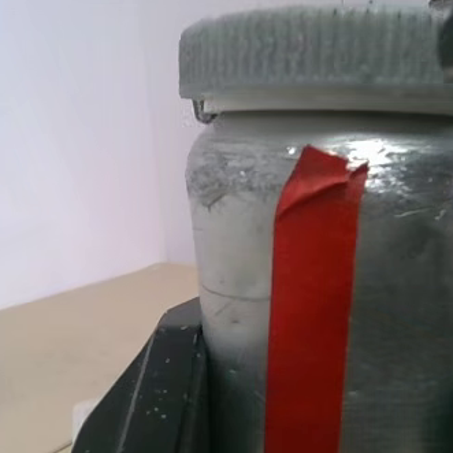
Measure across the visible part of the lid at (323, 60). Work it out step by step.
Physical span: about 3.1 cm
Endpoints: (179, 58), (438, 62)
Span in the image = sqrt((438 - 179)^2 + (62 - 58)^2) = 259 px
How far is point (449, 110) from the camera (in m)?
0.060
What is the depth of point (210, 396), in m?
0.075
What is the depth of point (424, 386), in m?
0.066
